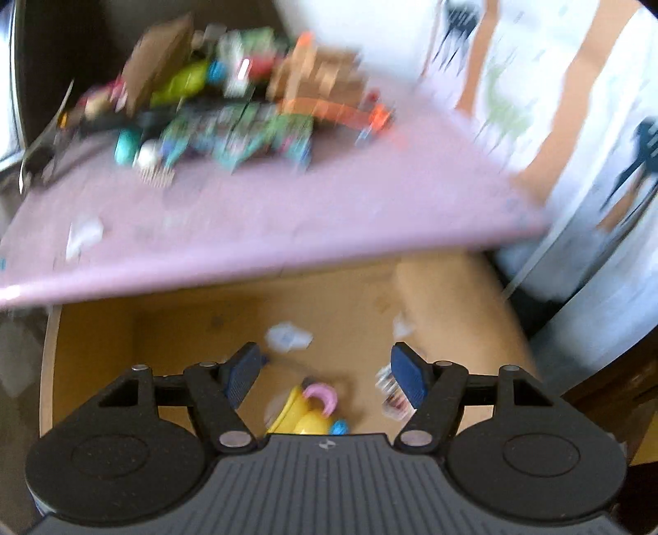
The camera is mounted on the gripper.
pixel (x=276, y=202) camera range	19 cm.
Distance (pixel (x=276, y=202), pixel (x=224, y=207))	3 cm.
distance from camera to pixel (x=537, y=97)	19 cm.
pixel (x=481, y=390)-pixel (x=224, y=207) closer to camera	Pixel (x=481, y=390).
pixel (x=257, y=247) distance to camera	17 cm.
pixel (x=161, y=207) observed depth	18 cm.
pixel (x=537, y=97) distance from pixel (x=161, y=207)	32 cm.
spatial distance pixel (x=515, y=319) to pixel (x=481, y=390)	31 cm.
